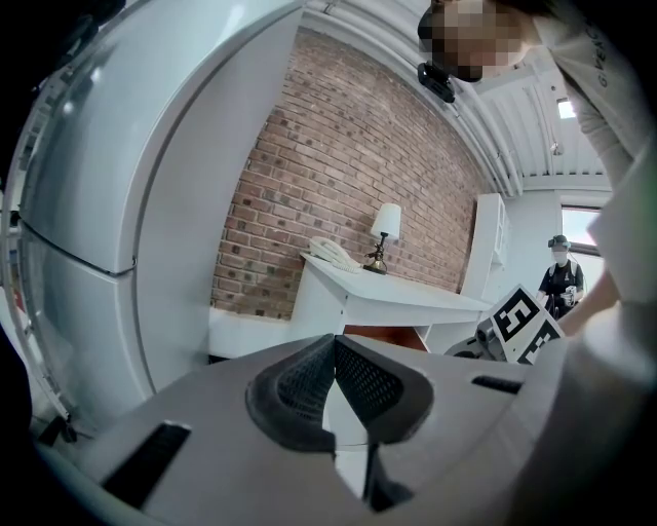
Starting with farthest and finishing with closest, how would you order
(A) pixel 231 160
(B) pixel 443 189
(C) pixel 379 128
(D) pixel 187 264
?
(B) pixel 443 189, (C) pixel 379 128, (A) pixel 231 160, (D) pixel 187 264

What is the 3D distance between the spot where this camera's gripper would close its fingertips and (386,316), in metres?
0.245

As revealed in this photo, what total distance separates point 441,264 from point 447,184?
74.0 centimetres

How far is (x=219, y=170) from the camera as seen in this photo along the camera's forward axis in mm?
350

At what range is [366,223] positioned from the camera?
88.7 centimetres

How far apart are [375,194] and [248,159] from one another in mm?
717

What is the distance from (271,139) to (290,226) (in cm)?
46.1

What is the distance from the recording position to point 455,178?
1.172m

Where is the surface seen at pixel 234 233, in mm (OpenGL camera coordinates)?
(-446, 126, -650)

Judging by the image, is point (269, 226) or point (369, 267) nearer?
point (269, 226)

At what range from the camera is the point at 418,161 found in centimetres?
96.8

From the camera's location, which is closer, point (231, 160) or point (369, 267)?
point (231, 160)

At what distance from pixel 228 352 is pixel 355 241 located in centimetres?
93.8

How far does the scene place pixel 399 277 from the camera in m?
1.050

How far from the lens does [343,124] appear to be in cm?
73.4

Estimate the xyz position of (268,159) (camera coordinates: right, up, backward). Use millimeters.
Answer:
(-299, 490, -644)

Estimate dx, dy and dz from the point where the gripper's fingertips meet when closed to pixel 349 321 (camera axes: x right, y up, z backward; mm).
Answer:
(31, -67, -185)

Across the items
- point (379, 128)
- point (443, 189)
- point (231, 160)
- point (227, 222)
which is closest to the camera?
point (231, 160)

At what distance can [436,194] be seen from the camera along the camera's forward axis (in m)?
1.086

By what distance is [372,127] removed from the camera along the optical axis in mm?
798

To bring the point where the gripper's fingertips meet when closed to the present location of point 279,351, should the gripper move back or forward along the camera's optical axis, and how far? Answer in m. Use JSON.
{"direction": "back", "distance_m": 0.027}

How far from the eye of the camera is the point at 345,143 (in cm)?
76.1

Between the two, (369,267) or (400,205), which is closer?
(369,267)

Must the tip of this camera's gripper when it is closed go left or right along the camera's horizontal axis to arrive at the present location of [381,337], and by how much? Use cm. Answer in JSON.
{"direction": "right", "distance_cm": 17.1}

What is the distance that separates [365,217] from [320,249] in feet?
1.332

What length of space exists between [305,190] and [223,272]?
571mm

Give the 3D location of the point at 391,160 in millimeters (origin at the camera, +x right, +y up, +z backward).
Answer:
(408, 665, -885)
